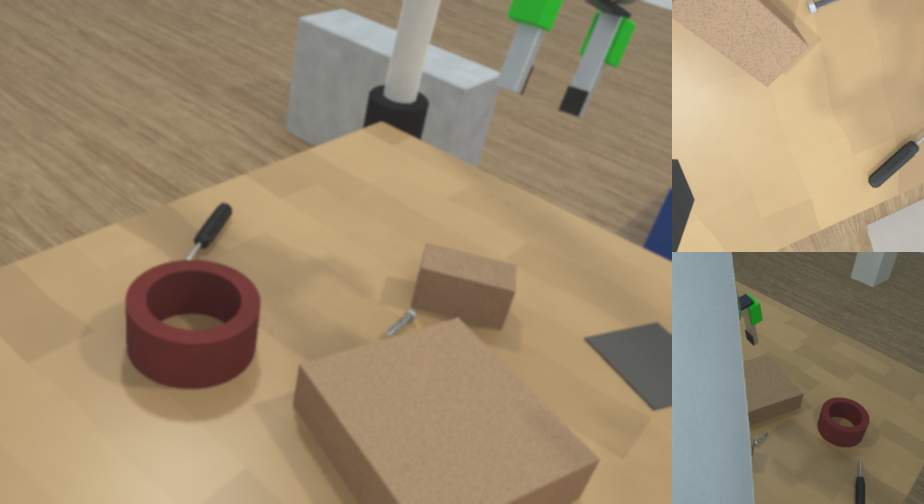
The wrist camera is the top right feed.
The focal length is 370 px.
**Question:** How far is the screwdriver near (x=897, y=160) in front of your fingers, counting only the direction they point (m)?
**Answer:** 0.216

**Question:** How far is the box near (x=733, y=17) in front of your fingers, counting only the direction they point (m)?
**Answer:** 0.158

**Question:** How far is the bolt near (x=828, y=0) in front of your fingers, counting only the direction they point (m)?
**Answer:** 0.221

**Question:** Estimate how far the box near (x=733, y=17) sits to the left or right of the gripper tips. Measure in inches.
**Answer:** left by 2.8

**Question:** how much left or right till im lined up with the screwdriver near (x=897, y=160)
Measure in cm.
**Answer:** right by 6.6

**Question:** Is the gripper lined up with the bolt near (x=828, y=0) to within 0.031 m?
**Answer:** No

